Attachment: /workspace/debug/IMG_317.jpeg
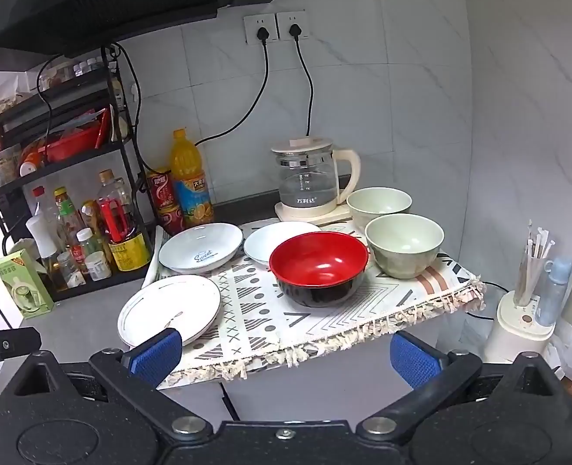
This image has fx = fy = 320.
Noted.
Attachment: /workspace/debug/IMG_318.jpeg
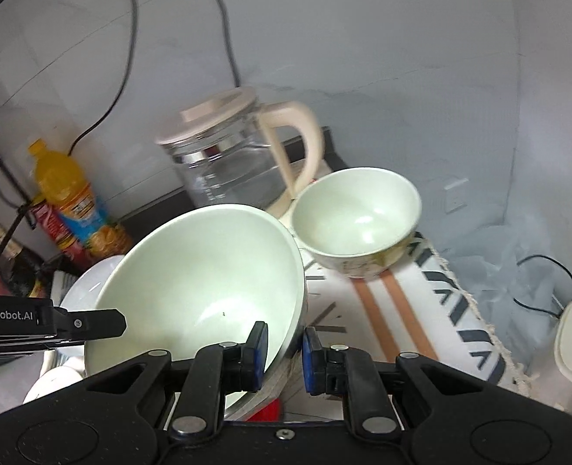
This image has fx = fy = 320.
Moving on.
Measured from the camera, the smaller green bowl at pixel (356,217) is 412 millimeters away.
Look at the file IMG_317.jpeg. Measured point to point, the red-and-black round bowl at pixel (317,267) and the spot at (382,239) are 147 millimeters apart.
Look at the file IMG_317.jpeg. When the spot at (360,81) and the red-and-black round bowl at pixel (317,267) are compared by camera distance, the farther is the spot at (360,81).
